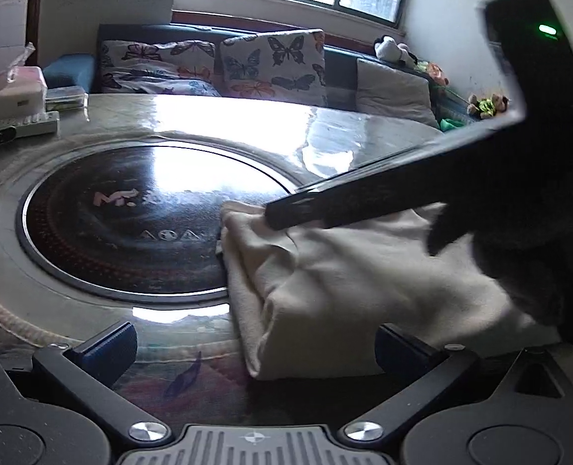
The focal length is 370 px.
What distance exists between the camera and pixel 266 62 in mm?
1918

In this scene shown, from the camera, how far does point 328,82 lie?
2.207 meters

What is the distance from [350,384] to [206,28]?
2.176m

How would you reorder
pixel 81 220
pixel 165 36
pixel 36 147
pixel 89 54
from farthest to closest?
pixel 165 36 > pixel 89 54 > pixel 36 147 > pixel 81 220

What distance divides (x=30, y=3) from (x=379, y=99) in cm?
224.5

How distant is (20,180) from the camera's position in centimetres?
27.0

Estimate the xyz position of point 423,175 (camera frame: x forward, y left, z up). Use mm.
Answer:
(143, -56, 23)

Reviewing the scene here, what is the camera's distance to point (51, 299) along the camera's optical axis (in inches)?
6.96

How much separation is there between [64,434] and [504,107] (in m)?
2.653

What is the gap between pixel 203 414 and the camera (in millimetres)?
145

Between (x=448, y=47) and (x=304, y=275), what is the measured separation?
10.164 feet

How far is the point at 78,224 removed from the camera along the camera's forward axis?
0.242 m

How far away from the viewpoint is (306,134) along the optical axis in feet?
1.669

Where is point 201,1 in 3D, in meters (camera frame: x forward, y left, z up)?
(2.302, 0.594, 1.713)

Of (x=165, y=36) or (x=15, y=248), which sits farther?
(x=165, y=36)

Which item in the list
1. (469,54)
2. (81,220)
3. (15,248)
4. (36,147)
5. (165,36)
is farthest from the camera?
(469,54)

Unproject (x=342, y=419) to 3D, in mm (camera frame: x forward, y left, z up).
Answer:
(158, -28, -88)

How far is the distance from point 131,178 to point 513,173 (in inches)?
11.74

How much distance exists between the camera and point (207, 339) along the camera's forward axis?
7.20 inches

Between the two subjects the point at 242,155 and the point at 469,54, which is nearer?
the point at 242,155

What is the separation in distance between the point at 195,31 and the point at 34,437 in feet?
7.046

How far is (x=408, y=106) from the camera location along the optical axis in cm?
229.2

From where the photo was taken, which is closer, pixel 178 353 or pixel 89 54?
pixel 178 353
